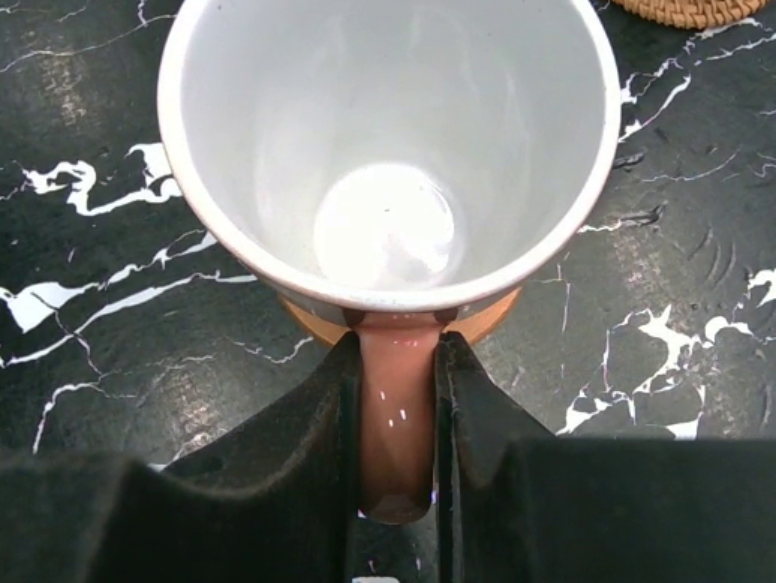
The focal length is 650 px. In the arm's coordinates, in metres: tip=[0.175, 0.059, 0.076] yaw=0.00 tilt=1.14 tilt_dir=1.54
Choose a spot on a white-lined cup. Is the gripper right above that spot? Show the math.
White-lined cup: at (390, 99)
Going straight down, the gripper lands at: (399, 346)
Gap right in the image: about -0.003 m
Gap up in the image: about 0.061 m
Image right, in the arm's axes = (cos(yaw), sin(yaw)) = (cos(0.00), sin(0.00)) = (1.000, 0.000)
Image up, in the arm's axes = (-sin(yaw), cos(yaw)) = (0.000, 1.000)
Move = gap right * image right + gap up * image up = -0.003 * (1.000, 0.000) + 0.061 * (0.000, 1.000) = (-0.003, 0.061) m
New position = tip + move = (0.175, 0.059) + (-0.003, 0.061) = (0.172, 0.120) m
Distance to move = sqrt((-0.003)^2 + 0.061^2) = 0.061 m
Lined up (within 0.02 m)? 0.061 >= 0.02, so no
